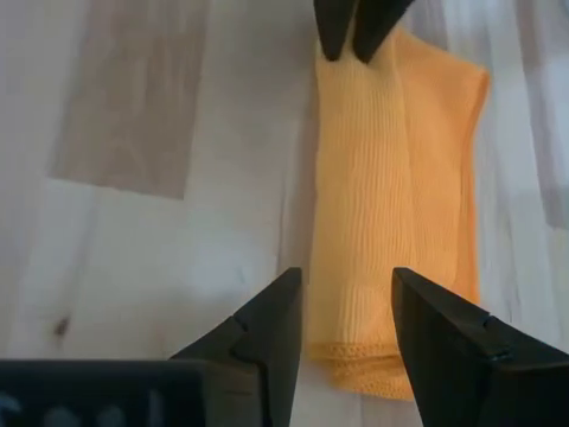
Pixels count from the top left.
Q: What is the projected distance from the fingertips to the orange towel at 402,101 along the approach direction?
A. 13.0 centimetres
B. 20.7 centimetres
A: A
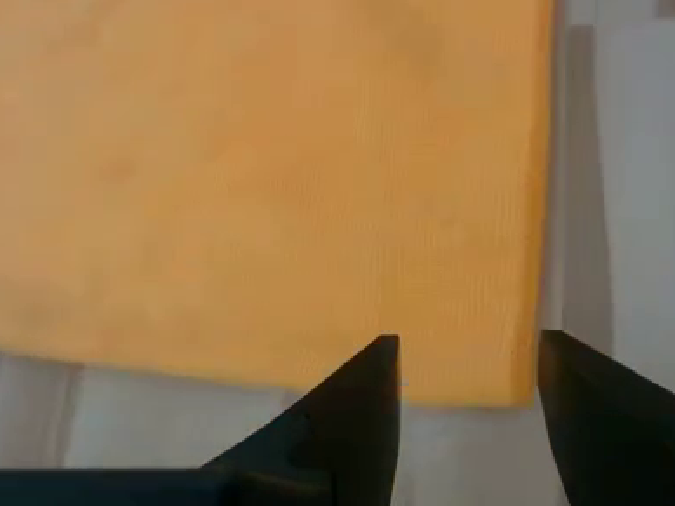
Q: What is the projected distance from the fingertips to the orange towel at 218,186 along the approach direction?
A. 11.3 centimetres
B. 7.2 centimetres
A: A
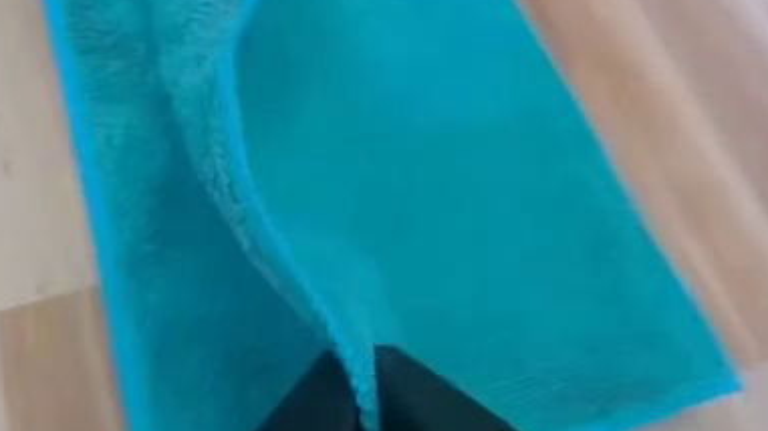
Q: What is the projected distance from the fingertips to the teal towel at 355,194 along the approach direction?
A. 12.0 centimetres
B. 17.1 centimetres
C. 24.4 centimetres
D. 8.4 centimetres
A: D
